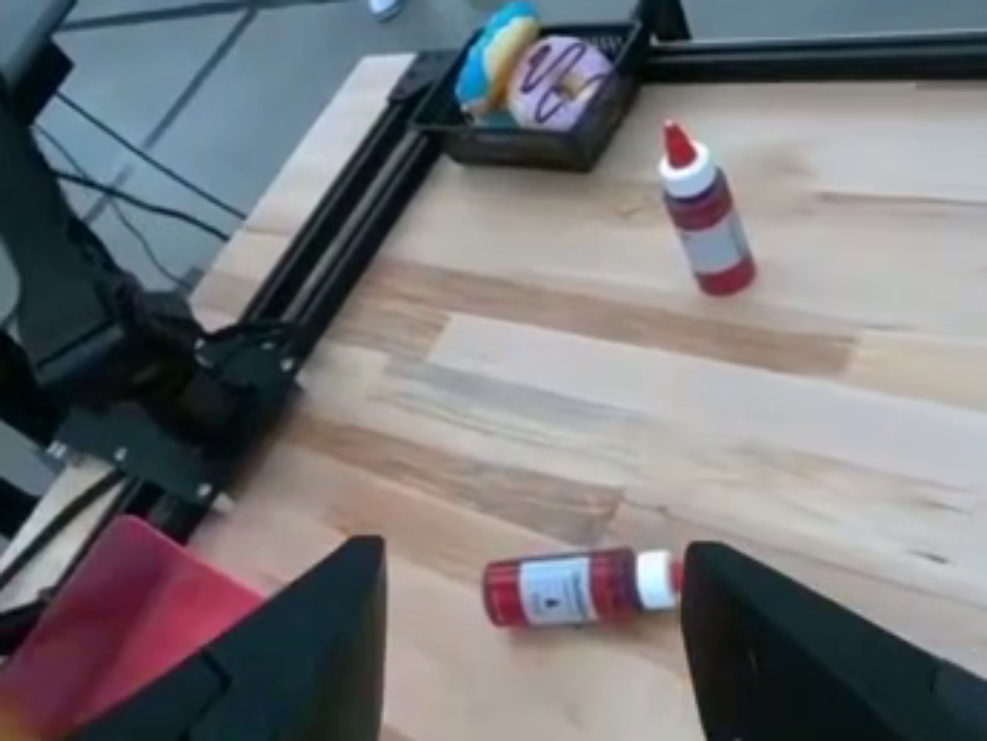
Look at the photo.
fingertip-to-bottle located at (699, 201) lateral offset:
right by 12 centimetres
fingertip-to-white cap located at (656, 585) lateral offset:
right by 9 centimetres
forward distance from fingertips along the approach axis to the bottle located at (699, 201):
42 centimetres
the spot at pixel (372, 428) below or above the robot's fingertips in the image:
above
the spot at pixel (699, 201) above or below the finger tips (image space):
above
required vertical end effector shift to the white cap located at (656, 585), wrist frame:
down by 18 centimetres
